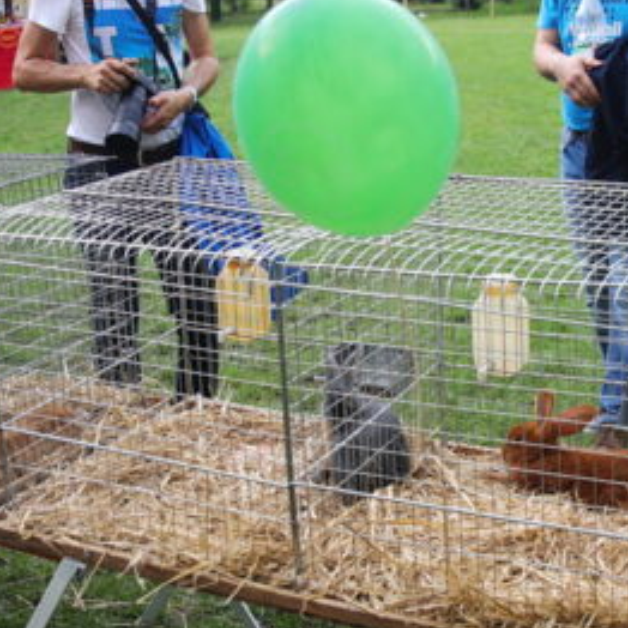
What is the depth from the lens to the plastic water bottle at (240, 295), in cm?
285.2
